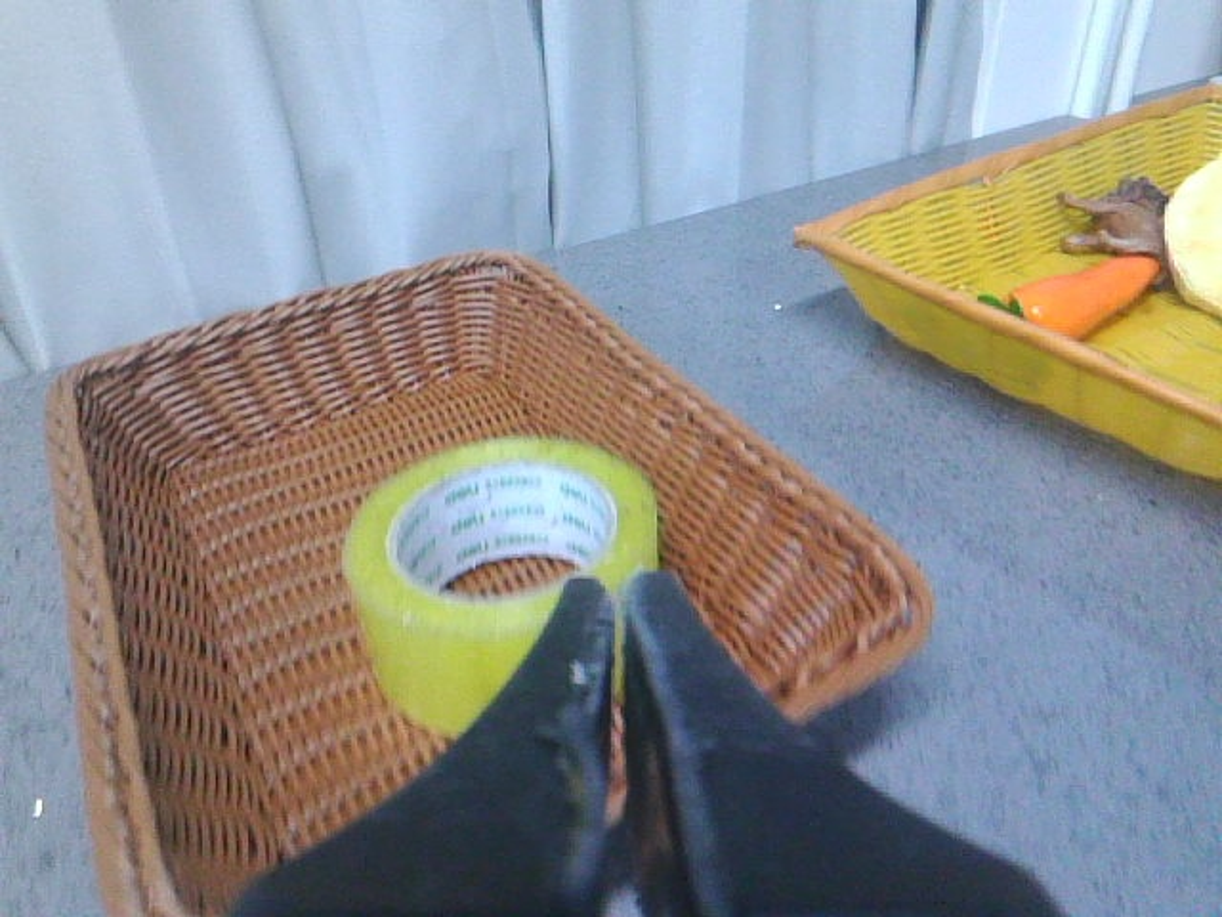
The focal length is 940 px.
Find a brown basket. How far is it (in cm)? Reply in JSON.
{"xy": [218, 449], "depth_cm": 45.8}
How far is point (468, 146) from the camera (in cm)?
58.7
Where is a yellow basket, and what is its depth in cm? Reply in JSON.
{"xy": [951, 237], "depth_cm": 56.4}
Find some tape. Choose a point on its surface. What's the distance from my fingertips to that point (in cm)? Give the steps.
Where the fingertips would meet: pixel (608, 688), depth ≈ 11.6 cm
Tape: pixel (485, 501), depth ≈ 36.4 cm
Forward = object depth − fingertip depth = 36.4 − 11.6 = 24.8 cm
Right of the fingertips ≈ -4.9 cm
Down from the fingertips ≈ -0.2 cm
Straight-line distance = √(forward² + right² + down²) = √(24.8² + (-4.9)² + (-0.2)²) = 25.3 cm
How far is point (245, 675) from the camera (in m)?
0.343
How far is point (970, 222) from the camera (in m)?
0.569
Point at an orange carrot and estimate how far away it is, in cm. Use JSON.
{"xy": [1072, 304], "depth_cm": 48.4}
